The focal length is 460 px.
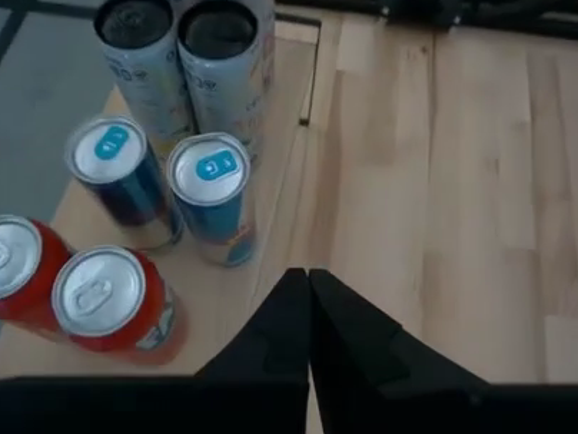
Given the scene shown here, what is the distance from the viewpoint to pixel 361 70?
2.239 feet

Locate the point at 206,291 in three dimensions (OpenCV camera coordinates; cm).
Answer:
(-7.0, 6.3, 39.2)

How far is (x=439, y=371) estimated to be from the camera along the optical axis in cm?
6.2

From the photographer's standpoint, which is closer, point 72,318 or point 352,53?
point 72,318

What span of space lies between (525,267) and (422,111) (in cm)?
24.8

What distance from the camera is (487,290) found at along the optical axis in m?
0.550

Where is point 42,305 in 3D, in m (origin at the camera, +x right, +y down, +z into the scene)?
(-0.154, 0.055, 0.283)

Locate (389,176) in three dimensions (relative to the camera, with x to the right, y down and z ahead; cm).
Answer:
(13.1, -5.2, 61.0)

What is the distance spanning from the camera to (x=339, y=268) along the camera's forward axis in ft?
1.829

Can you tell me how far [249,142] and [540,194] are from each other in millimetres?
415

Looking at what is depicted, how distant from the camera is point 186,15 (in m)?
0.311

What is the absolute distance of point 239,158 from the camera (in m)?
0.295

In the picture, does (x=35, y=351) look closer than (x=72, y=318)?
No

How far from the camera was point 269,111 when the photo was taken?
0.468 meters

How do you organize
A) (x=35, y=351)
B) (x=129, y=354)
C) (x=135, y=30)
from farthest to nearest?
(x=35, y=351), (x=135, y=30), (x=129, y=354)

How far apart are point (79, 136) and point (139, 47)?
0.231ft

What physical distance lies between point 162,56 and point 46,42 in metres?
1.783

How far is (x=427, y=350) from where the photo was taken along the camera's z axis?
6.8 cm

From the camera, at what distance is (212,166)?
28.9cm

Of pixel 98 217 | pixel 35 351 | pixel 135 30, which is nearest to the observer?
pixel 135 30

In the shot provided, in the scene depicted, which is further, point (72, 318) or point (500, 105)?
point (500, 105)

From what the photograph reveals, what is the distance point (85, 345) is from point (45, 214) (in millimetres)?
1387

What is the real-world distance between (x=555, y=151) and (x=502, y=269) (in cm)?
19.7
